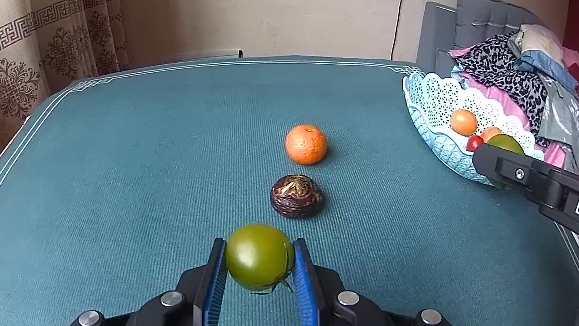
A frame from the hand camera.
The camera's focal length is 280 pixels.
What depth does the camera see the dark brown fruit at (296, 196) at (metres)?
Roughly 0.210 m.

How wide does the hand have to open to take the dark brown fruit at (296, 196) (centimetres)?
Maybe 4.2 cm.

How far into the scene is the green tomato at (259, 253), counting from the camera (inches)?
4.1 in.

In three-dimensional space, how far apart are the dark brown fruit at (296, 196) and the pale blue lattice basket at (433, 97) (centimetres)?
29.1 cm

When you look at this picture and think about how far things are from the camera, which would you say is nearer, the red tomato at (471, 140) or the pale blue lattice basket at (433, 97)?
The red tomato.

